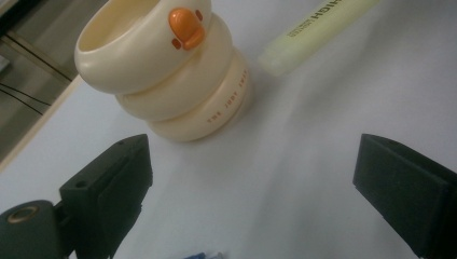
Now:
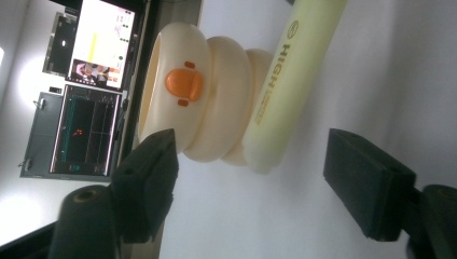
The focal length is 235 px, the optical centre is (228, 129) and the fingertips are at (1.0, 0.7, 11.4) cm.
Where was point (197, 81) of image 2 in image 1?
[200, 34]
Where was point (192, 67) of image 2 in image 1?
[200, 19]
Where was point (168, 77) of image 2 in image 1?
[176, 12]
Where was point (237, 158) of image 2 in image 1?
[175, 129]
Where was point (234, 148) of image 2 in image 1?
[186, 114]
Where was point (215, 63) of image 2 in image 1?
[210, 29]
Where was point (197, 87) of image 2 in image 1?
[196, 40]
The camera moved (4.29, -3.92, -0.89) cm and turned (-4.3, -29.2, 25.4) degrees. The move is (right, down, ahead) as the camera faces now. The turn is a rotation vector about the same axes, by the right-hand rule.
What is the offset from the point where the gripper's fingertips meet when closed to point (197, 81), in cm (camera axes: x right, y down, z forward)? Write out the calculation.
In image 1: (200, 34)
Lens distortion: small
Corrected for the turn = (200, 34) rotated by (4.3, 29.2, -25.4) degrees = (275, 6)
Shift in x = 275 - 197 = 78 px
Pixels from centre = 275 - 228 = 47 px
Depth = (focal length × move right - pixels from centre × move ahead) / shift = (235 × 4.29 - 47 × (-0.89)) / 78 = (1008.15 - (-41.83)) / 78 = 1049.98 / 78 = 13.5 cm
Right of the camera = (x - centre x) × depth / focal length = (197 - 228) × 13.5 / 235 = -1.8 cm
Down from the camera = (y - centre y) × depth / focal length = (81 - 129) × 13.5 / 235 = -2.8 cm
Offset = (right, down, depth) - fingertips = (-1.8, -2.8, 13.5) - (1.0, 0.7, 11.4) = (-2.8, -3.5, 2.1) cm
Between the fingers? no
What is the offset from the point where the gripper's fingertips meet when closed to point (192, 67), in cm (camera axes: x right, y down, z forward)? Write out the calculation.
In image 1: (200, 19)
Lens distortion: small
Corrected for the turn = (200, 19) rotated by (4.3, 29.2, -25.4) degrees = (268, -8)
Shift in x = 268 - 192 = 76 px
Pixels from centre = 268 - 228 = 40 px
Depth = (focal length × move right - pixels from centre × move ahead) / shift = (235 × 4.29 - 40 × (-0.89)) / 76 = (1008.15 - (-35.6)) / 76 = 1043.75 / 76 = 13.7 cm
Right of the camera = (x - centre x) × depth / focal length = (192 - 228) × 13.7 / 235 = -2.1 cm
Down from the camera = (y - centre y) × depth / focal length = (67 - 129) × 13.7 / 235 = -3.6 cm
Offset = (right, down, depth) - fingertips = (-2.1, -3.6, 13.7) - (1.0, 0.7, 11.4) = (-3.1, -4.3, 2.3) cm
Between the fingers? no
